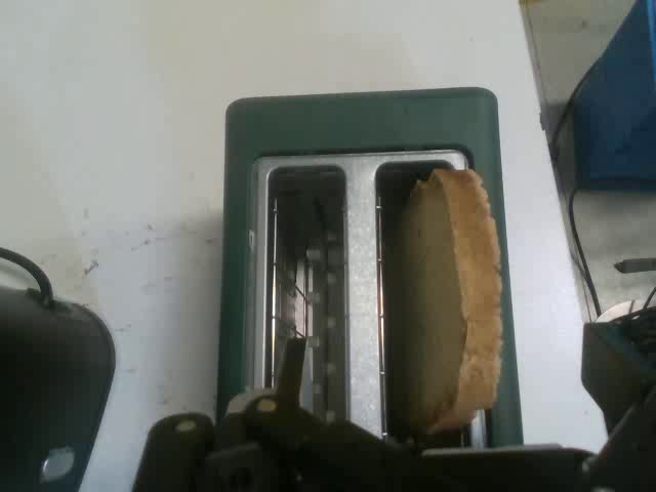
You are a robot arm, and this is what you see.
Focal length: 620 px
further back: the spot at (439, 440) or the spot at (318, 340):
The spot at (318, 340)
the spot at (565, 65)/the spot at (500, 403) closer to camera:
The spot at (500, 403)
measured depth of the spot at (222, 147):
18.2 in
